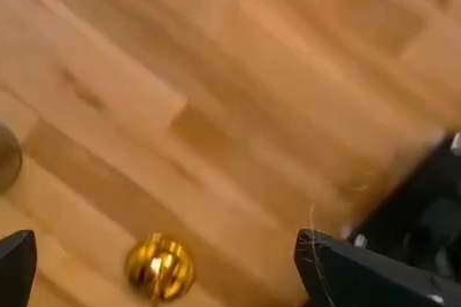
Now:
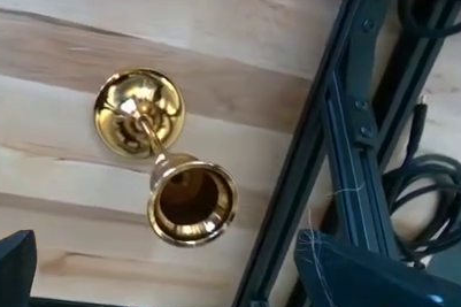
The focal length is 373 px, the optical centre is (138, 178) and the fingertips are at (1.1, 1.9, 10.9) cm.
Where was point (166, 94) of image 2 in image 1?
[183, 267]
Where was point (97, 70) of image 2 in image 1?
[145, 225]
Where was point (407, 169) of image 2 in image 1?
out of view
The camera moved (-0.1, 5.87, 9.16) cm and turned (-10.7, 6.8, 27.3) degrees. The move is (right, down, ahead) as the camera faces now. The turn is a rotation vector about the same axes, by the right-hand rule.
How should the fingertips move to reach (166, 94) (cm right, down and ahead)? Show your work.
Same point in image 1: (183, 267)
Lens distortion: small
With the camera's turn undone = (183, 267) rotated by (10.7, -6.8, -27.3) degrees = (158, 178)
Parallax in y = 178 − 94 = 84 px
Pixels from centre = 178 − 178 = 0 px
Depth = (focal length × move down − pixels from centre × move ahead) ÷ parallax = (373 × 5.87 − 0 × 9.16) ÷ 84 = (2189.51 − 0) ÷ 84 = 2189.51 ÷ 84 = 26.1 cm
Right of the camera = (x − centre x) × depth ÷ focal length = (166 − 138) × 26.1 ÷ 373 = 2.0 cm
Down from the camera = (y − centre y) × depth ÷ focal length = (94 − 178) × 26.1 ÷ 373 = -5.9 cm
Offset = (right, down, depth) − fingertips = (2.0, -5.9, 26.1) − (1.1, 1.9, 10.9) = (0.9, -7.8, 15.2) cm
Between the fingers? no
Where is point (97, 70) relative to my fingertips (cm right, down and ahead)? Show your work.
Same point in image 1: (145, 225)
Lens distortion: small
With the camera's turn undone = (145, 225) rotated by (10.7, -6.8, -27.3) degrees = (107, 160)
Parallax in y = 160 − 70 = 90 px
Pixels from centre = 160 − 178 = -18 px
Depth = (focal length × move down − pixels from centre × move ahead) ÷ parallax = (373 × 5.87 − (-18) × 9.16) ÷ 90 = (2189.51 − (-164.88)) ÷ 90 = 2354.39 ÷ 90 = 26.2 cm
Right of the camera = (x − centre x) × depth ÷ focal length = (97 − 138) × 26.2 ÷ 373 = -2.9 cm
Down from the camera = (y − centre y) × depth ÷ focal length = (70 − 178) × 26.2 ÷ 373 = -7.6 cm
Offset = (right, down, depth) − fingertips = (-2.9, -7.6, 26.2) − (1.1, 1.9, 10.9) = (-4.0, -9.5, 15.3) cm
Between the fingers? no
